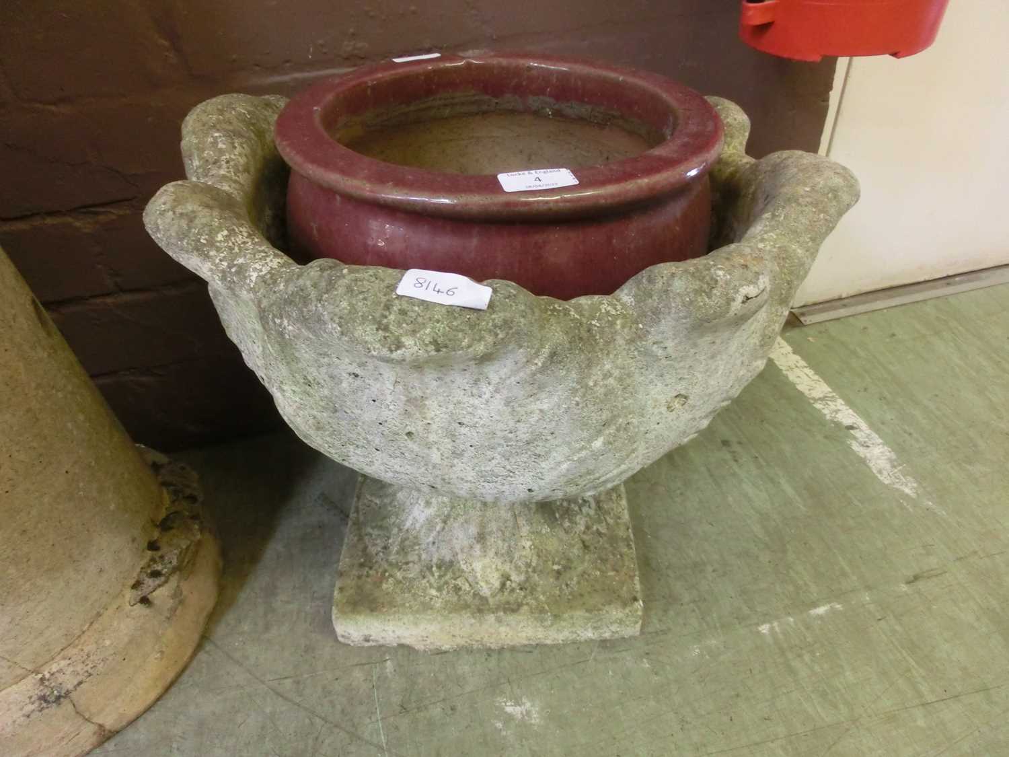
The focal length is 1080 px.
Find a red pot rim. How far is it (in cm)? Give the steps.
Pixel: (486, 189)
Edges: (278, 143), (720, 137)
Apparent size = √((720 - 278)² + (143 - 137)²) = 442 px
True size ≈ 32.1 cm
Depth = focal length × true size / apparent size = 1080 × 32.1 / 442 = 78.4 cm
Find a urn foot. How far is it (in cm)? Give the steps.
Pixel: (484, 569)
Edges: (339, 569), (636, 569)
Apparent size = 636 - 339 = 297 px
True size ≈ 28.0 cm
Depth = focal length × true size / apparent size = 1080 × 28.0 / 297 = 101.8 cm
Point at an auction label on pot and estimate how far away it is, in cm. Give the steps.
Pixel: (444, 289)
Edges: (399, 280), (490, 297)
Apparent size = √((490 - 399)² + (297 - 280)²) = 93 px
True size ≈ 5.7 cm
Depth = focal length × true size / apparent size = 1080 × 5.7 / 93 = 66.2 cm
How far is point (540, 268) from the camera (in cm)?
76.7
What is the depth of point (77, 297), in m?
1.108
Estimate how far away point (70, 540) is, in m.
0.899
